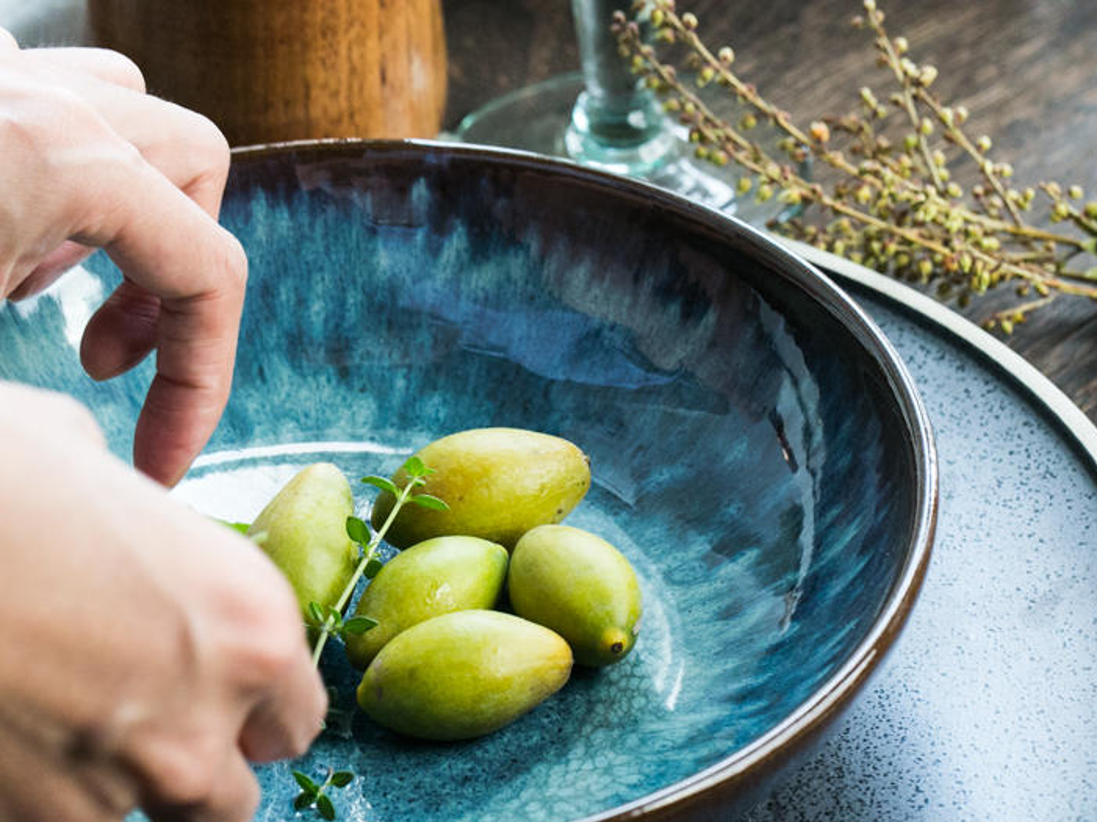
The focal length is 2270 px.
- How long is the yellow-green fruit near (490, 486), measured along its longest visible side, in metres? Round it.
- about 0.05 m
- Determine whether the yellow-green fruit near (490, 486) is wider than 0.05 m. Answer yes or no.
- no
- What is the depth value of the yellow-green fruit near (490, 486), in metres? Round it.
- about 0.48 m
